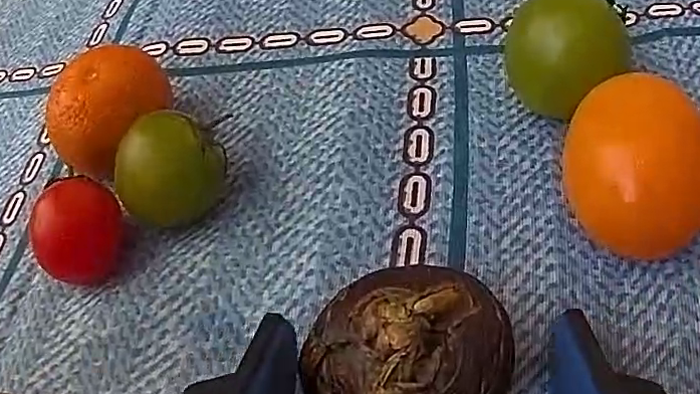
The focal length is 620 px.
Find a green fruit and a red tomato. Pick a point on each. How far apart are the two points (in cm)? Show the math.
Green fruit: pixel (565, 46), depth ≈ 14.7 cm
Red tomato: pixel (74, 227), depth ≈ 13.4 cm
Offset in the image plane ≈ 12.8 cm
Depth offset = 14.7 - 13.4 = 1.3 cm
Total distance = √(offset in the image plane² + depth offset²) = √(12.8² + 1.3²) = 12.9 cm
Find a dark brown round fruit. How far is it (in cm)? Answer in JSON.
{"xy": [409, 355], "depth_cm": 10.3}
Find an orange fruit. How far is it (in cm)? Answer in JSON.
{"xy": [638, 151], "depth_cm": 12.1}
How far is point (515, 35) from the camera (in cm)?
15.8
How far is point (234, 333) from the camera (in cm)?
13.4
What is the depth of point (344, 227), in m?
0.15
